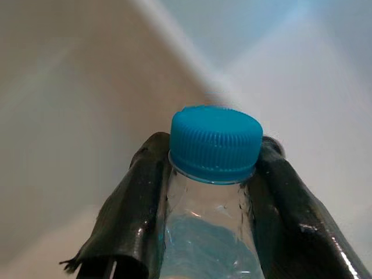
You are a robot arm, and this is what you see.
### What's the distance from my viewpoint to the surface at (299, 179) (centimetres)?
6.7

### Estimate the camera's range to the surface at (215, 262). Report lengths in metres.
0.087

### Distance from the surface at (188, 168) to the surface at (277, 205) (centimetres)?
2.6

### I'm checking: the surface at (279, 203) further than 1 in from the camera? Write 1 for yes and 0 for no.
1

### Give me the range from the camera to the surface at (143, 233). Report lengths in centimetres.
5.5

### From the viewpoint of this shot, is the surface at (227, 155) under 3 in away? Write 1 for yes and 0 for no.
1

